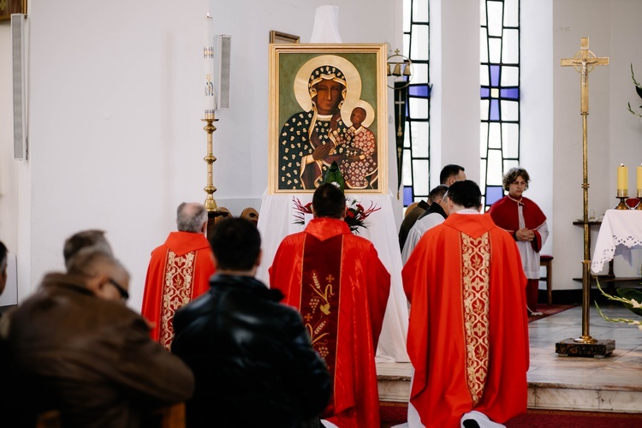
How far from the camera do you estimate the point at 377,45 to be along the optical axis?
6887 millimetres

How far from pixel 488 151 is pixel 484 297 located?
7.68 metres

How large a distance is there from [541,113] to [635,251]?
235 cm

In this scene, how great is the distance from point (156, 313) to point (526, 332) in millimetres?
2395

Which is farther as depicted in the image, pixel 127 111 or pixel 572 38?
pixel 572 38

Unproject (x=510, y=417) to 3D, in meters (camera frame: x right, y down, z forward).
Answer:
(1.21, 1.30, 5.42)

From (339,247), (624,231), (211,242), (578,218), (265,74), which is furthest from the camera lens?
(578,218)

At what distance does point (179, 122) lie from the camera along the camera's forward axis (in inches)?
297

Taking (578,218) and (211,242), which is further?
(578,218)

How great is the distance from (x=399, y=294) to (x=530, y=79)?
6829 millimetres

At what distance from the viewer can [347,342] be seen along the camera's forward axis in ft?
17.9

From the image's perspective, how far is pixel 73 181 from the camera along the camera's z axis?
23.7ft

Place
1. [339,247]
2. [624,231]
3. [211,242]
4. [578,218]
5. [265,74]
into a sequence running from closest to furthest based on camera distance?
[211,242] → [339,247] → [624,231] → [265,74] → [578,218]

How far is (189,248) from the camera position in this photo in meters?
5.36

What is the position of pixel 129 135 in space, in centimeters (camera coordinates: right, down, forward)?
(-167, -68, 739)

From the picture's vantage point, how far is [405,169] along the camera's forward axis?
1242cm

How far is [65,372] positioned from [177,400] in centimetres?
36

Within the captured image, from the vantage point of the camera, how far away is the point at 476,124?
12359 millimetres

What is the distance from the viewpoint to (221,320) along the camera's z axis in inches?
109

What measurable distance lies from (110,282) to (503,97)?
36.2 feet

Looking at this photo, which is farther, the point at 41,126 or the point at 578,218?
the point at 578,218

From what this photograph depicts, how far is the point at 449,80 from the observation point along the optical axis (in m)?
12.2

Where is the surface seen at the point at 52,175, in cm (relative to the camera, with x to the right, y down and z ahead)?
(-227, -33, 717)
